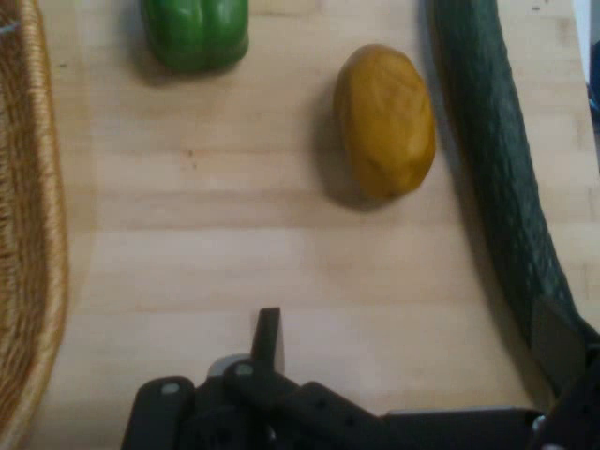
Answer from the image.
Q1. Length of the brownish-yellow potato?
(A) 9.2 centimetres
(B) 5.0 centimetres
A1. A

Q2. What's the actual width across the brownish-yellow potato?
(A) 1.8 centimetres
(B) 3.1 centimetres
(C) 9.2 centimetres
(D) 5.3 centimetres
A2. D

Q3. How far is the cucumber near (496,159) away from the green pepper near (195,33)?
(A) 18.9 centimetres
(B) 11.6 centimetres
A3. A

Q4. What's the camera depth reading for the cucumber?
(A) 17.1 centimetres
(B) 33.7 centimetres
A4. B

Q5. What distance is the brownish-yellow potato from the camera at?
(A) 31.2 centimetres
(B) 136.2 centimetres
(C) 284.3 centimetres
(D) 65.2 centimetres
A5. A

